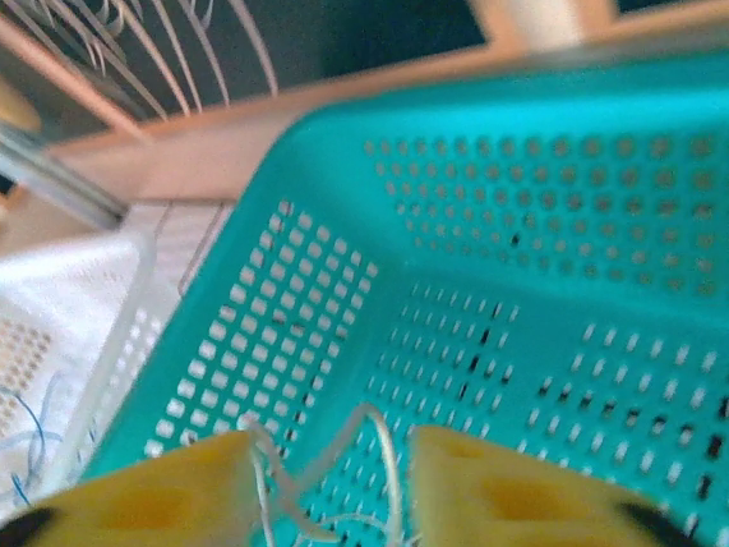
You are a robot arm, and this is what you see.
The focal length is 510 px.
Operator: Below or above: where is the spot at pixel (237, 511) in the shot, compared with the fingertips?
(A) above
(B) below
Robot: B
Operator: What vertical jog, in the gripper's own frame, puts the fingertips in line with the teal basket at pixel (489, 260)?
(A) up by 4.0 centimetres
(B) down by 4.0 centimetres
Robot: B
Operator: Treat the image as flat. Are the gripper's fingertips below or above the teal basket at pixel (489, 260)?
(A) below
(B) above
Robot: A
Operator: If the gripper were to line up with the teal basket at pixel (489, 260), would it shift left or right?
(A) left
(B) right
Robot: B
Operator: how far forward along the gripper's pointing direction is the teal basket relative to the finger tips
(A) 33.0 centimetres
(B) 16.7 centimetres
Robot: B
